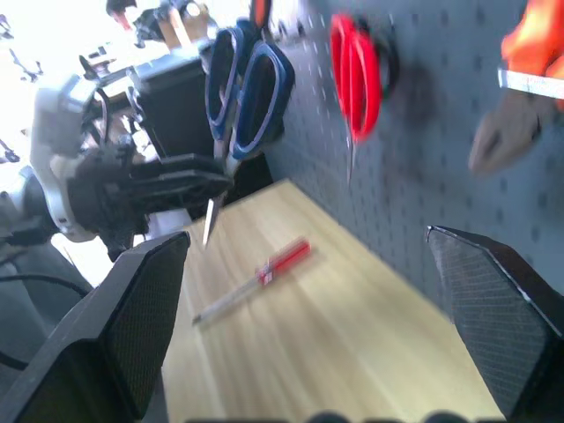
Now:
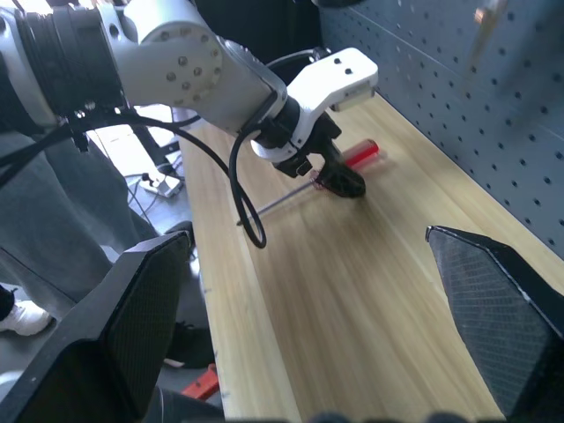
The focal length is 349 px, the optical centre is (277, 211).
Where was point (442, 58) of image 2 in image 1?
[341, 174]
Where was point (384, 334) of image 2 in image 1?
[318, 405]
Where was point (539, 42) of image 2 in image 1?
[387, 166]
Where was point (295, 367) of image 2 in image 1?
out of view
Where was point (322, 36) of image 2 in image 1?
[264, 156]
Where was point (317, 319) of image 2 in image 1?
[263, 400]
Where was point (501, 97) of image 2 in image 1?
[380, 201]
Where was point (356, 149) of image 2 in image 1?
[291, 246]
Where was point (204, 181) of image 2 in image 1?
hidden
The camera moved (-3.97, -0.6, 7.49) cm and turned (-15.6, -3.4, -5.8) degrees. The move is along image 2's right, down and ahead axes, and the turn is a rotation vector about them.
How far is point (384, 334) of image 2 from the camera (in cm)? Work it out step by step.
In image 1: (318, 405)
Lens distortion: small
Corrected for the turn = (318, 405) rotated by (15.6, 3.4, 5.8) degrees = (320, 299)
Disparity in x = 320 - 384 = -64 px
Pixels from centre = 320 - 277 = 43 px
Depth = (focal length × move right - pixels from centre × move ahead) / disparity = (349 × (-3.97) - 43 × 7.49) / (-64) = (-1385.53 - 322.07) / (-64) = -1707.6 / (-64) = 26.7 cm
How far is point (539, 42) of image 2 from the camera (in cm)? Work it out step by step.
In image 1: (387, 166)
Lens distortion: small
Corrected for the turn = (387, 166) rotated by (15.6, 3.4, 5.8) degrees = (429, 75)
Disparity in x = 429 - 539 = -110 px
Pixels from centre = 429 - 277 = 152 px
Depth = (focal length × move right - pixels from centre × move ahead) / disparity = (349 × (-3.97) - 152 × 7.49) / (-110) = (-1385.53 - 1138.48) / (-110) = -2524.01 / (-110) = 22.9 cm
